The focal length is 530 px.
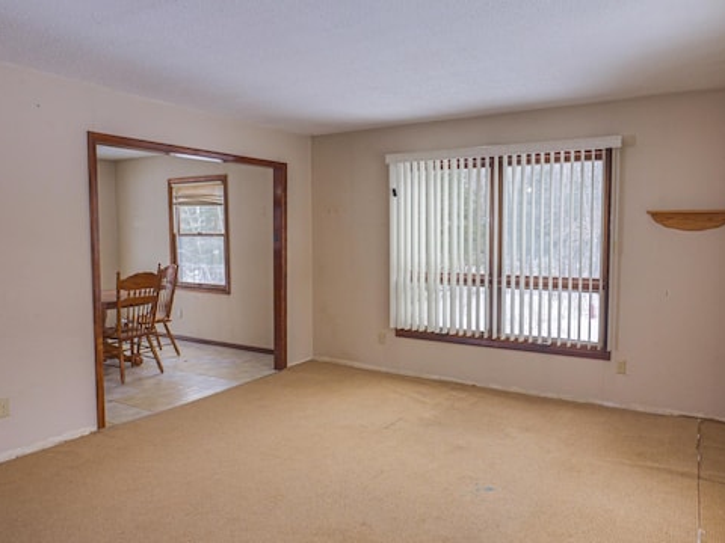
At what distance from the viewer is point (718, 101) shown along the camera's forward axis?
3.49 m

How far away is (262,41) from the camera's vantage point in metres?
2.82

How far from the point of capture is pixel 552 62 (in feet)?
9.91

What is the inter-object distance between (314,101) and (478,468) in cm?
283

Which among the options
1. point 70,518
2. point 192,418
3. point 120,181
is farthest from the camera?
point 120,181

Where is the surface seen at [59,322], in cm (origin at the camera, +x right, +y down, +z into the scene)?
(-196, 33, 363)

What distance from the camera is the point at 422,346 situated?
4.98 metres

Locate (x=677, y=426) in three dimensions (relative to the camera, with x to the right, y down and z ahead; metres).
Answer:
(2.21, 1.09, 3.56)

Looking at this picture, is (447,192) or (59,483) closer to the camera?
(59,483)

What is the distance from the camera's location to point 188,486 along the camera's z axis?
2.94m

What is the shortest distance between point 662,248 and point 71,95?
4.22 metres

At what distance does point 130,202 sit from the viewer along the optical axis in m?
7.28

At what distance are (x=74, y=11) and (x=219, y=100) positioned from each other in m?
1.62

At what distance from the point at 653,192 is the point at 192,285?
525 cm

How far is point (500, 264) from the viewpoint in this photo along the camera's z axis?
4396 millimetres

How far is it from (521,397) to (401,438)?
51.6 inches

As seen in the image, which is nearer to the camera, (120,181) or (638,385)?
(638,385)

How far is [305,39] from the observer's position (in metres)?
2.77

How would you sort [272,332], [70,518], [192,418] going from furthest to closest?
1. [272,332]
2. [192,418]
3. [70,518]

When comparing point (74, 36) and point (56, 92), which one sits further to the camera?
point (56, 92)

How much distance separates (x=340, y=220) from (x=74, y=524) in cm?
349

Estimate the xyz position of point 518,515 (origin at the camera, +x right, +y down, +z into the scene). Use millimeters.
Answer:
(762, 1186, 2527)

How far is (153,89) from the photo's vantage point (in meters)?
3.84
